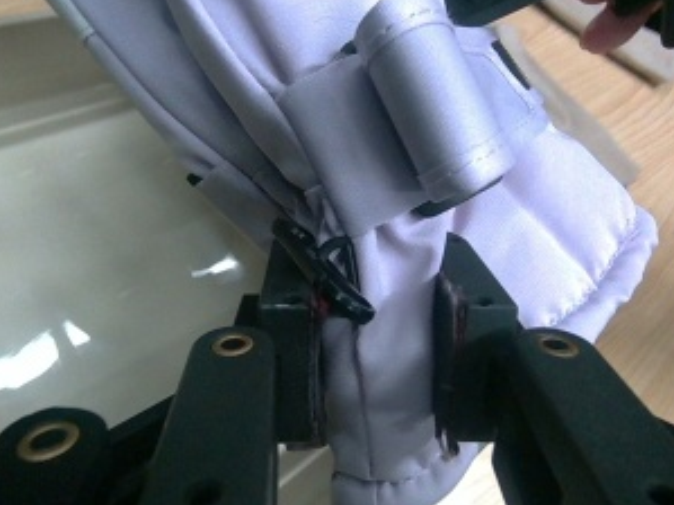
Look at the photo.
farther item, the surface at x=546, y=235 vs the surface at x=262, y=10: the surface at x=546, y=235
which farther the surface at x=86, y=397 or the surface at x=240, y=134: the surface at x=86, y=397
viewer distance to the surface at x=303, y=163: 9 cm
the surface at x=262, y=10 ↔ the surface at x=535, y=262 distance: 8 cm
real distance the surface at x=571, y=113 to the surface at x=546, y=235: 37 cm
